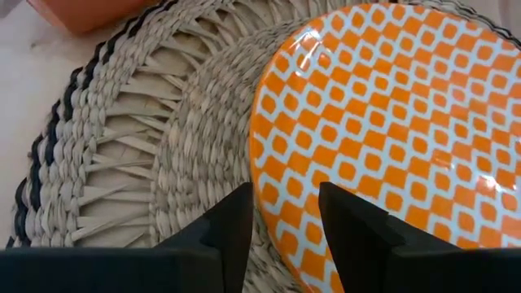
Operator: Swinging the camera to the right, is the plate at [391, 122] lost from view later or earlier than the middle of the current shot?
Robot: Later.
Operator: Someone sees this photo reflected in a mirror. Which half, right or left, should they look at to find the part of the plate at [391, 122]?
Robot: Left.
